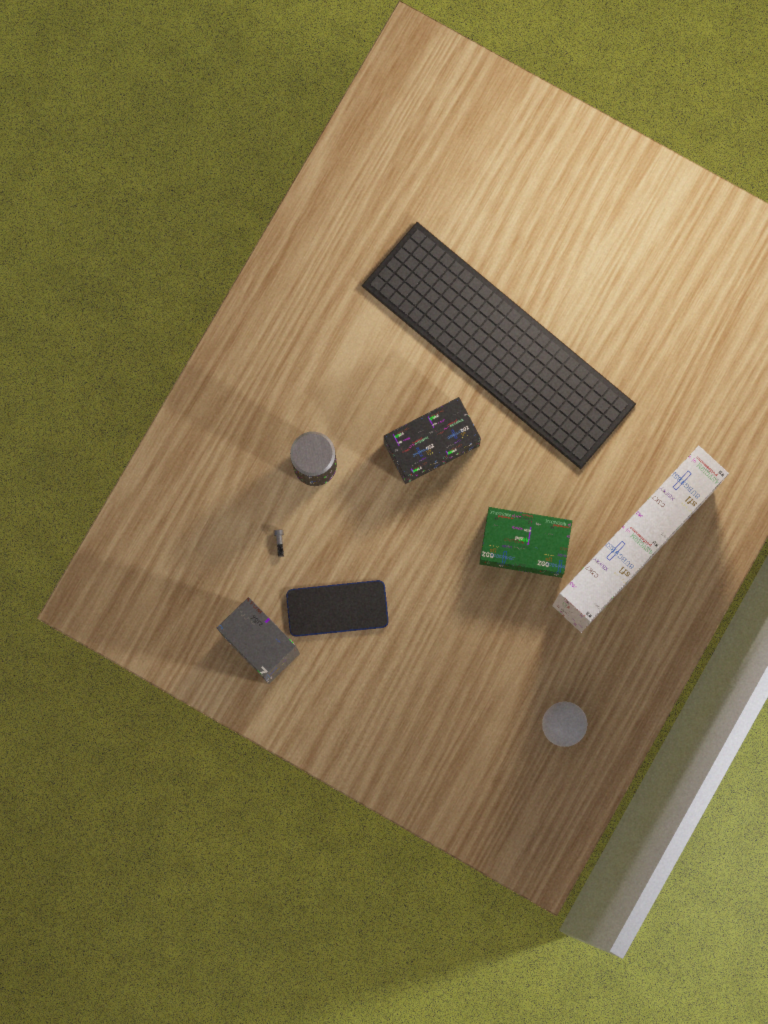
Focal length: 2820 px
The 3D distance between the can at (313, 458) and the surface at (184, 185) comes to 3.9 feet.
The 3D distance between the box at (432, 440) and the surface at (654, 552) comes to 1.3 feet.
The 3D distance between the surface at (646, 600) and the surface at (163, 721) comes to 3.8 feet.
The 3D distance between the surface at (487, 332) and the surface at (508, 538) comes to 1.1 feet.
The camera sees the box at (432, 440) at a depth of 13.7 feet.
